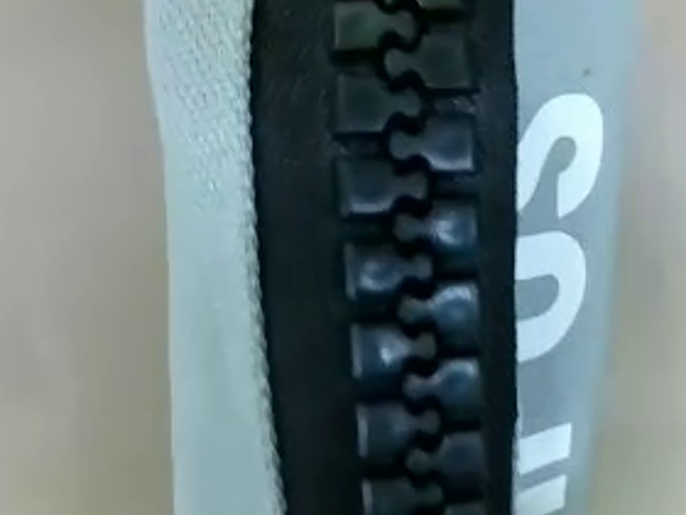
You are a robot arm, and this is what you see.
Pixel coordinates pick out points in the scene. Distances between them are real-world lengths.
[INFO] distance from point <77, 283> to point <540, 128>: 101 millimeters
[INFO] point <20, 376> distance from viewpoint: 186 millimeters
[INFO] 3D dist point <630, 339> to point <425, 77>: 117 millimeters
[INFO] viewer distance to point <652, 69>: 171 millimeters
[INFO] Distance (point <314, 317>, point <652, 69>): 115 millimeters
[INFO] point <540, 128> camera depth: 137 millimeters
[INFO] point <630, 339> depth (from camera): 184 millimeters
